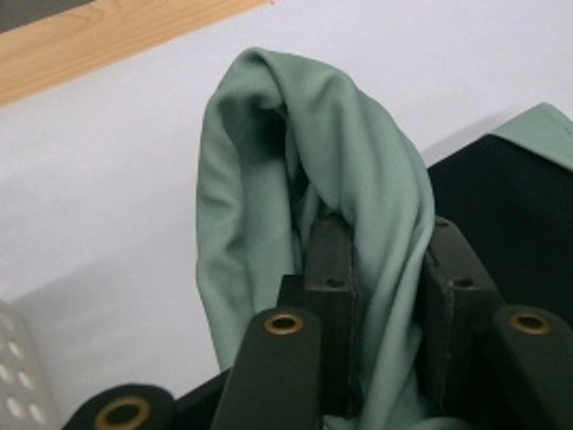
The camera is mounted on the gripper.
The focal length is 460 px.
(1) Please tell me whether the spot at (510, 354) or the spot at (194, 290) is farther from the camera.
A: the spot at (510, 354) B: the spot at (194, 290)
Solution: B
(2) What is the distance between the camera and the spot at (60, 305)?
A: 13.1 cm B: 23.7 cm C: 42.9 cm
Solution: B
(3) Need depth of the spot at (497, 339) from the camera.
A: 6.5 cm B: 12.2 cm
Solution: A
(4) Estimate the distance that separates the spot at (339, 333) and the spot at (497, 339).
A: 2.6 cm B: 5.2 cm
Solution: A
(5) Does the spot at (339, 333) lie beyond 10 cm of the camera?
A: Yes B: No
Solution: B
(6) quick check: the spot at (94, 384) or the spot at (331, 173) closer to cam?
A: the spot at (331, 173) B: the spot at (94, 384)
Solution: A
